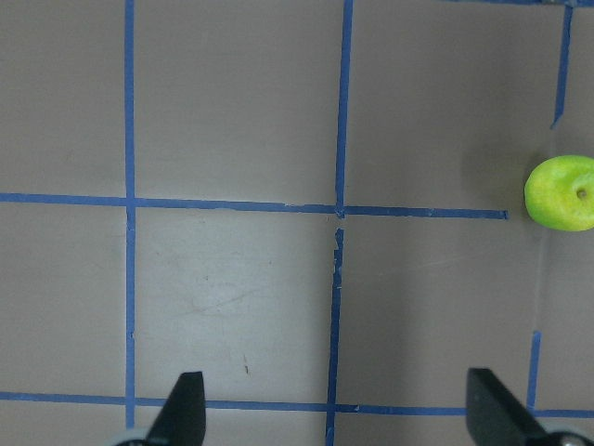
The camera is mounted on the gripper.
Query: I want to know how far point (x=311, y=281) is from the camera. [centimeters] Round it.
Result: The range from the camera to point (x=311, y=281) is 50 centimeters.
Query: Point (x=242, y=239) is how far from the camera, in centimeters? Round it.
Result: Point (x=242, y=239) appears at a camera distance of 50 centimeters.
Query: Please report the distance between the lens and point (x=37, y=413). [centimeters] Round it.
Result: The range from the camera to point (x=37, y=413) is 52 centimeters.
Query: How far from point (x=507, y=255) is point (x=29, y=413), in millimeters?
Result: The direct distance between point (x=29, y=413) and point (x=507, y=255) works out to 603 millimeters.
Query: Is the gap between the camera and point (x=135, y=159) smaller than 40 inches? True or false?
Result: True.
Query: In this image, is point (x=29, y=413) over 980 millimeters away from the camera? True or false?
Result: False.
